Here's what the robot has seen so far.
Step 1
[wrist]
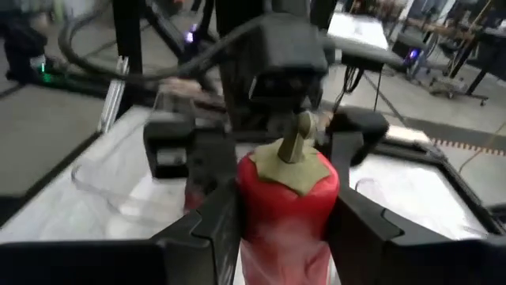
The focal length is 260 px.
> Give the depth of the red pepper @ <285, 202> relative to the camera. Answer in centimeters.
~8.2 cm
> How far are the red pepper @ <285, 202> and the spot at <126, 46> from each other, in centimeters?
~53.7 cm
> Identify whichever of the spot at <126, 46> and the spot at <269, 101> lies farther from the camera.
The spot at <126, 46>
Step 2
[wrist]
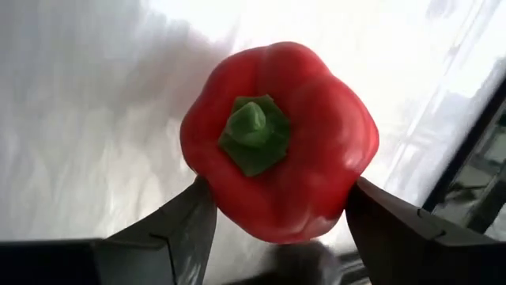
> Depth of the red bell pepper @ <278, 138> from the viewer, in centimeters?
~8.9 cm
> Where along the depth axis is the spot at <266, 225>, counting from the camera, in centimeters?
~8.7 cm
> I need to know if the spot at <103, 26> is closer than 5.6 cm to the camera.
No
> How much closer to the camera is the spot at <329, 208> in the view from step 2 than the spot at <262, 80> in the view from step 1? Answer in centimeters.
7.5 cm
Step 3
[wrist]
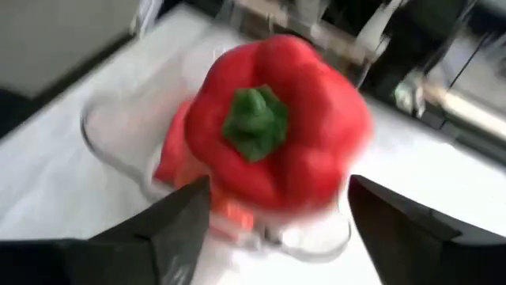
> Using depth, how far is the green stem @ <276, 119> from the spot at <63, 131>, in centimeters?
~23.7 cm
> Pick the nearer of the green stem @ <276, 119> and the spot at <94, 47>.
The green stem @ <276, 119>
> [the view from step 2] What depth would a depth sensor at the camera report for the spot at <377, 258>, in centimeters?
~8.0 cm
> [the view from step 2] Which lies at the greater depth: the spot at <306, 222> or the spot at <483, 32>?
The spot at <483, 32>
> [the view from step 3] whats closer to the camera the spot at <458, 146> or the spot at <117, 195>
The spot at <117, 195>
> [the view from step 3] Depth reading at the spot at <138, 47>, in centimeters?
~33.0 cm
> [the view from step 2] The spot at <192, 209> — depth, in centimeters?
~7.5 cm
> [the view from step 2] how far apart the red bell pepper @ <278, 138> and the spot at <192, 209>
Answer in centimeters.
~3.6 cm
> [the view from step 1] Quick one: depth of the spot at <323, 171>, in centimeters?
~8.6 cm
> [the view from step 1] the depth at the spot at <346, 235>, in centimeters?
~8.3 cm
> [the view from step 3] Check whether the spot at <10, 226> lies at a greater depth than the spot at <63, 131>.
No
